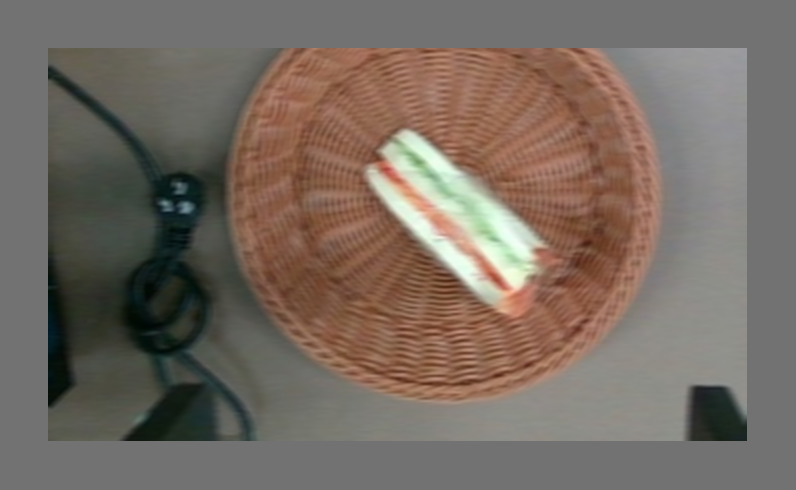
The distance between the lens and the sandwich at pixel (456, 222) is 511 millimetres.
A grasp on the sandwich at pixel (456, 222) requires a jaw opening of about 53 millimetres.
